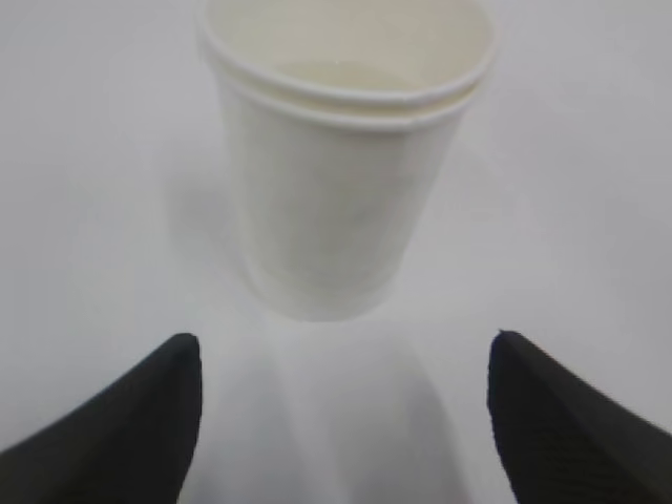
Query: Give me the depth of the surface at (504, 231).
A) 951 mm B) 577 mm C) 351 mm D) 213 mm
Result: D
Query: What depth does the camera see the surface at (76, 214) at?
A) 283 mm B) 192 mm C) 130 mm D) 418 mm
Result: B
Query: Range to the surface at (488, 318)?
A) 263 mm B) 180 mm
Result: B
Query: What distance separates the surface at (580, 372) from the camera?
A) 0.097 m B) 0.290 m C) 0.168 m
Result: C
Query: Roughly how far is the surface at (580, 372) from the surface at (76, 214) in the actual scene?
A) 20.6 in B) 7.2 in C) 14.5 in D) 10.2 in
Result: B
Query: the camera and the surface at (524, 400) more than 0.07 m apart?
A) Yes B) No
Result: A
